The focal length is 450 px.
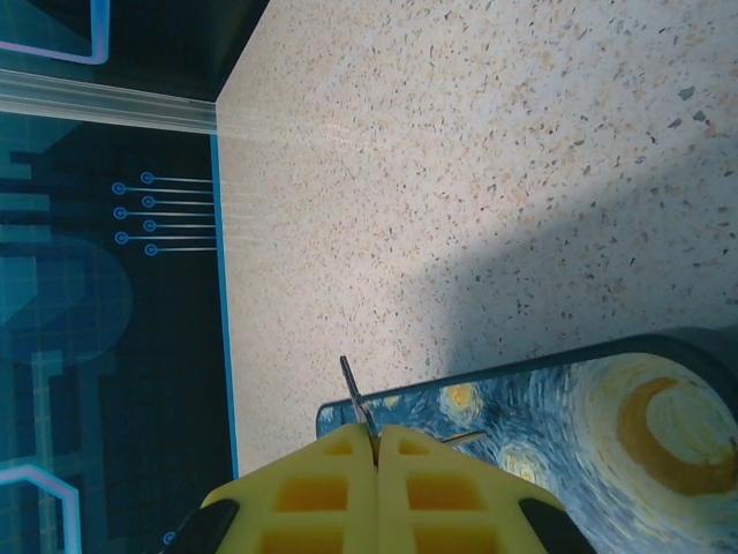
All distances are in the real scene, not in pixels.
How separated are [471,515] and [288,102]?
421mm

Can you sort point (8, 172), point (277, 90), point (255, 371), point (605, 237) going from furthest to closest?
point (8, 172)
point (255, 371)
point (277, 90)
point (605, 237)

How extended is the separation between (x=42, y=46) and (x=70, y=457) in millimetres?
526

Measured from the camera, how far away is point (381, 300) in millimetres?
297

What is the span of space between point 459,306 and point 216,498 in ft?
0.599

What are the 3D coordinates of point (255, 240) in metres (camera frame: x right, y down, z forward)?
(-0.134, -0.048, 0.525)

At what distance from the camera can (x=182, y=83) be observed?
64.4 cm

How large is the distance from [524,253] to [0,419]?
686 millimetres

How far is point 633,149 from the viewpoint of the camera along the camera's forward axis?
15.4cm

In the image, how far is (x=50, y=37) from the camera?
0.520m

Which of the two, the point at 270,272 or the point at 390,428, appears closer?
the point at 390,428

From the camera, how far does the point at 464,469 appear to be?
0.072m

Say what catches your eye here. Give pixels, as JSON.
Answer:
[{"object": "key", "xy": [355, 397]}]

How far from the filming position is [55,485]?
59.7cm

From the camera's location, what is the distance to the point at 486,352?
218mm

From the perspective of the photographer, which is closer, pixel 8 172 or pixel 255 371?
pixel 255 371

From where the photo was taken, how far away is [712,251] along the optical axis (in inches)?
5.34

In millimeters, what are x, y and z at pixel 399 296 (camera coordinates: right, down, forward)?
(18, 9, 279)
